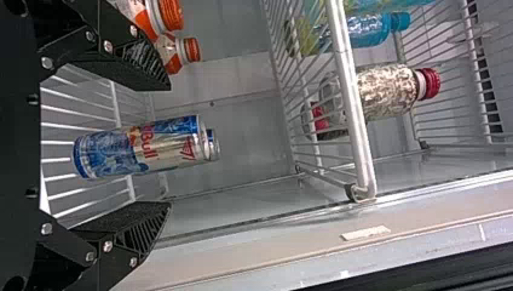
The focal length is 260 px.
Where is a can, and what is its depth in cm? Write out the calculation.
Position in the image: (165, 144)
Edge pixels: (74, 161), (205, 137)
Size in the image = √((205 - 74)² + (161 - 137)²) = 133 px
True size ≈ 13.6 cm
Depth = focal length × true size / size in the image = 260 × 13.6 / 133 = 26.6 cm
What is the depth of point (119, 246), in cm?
11.5
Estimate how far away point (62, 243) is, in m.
0.09
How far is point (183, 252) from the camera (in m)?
0.23
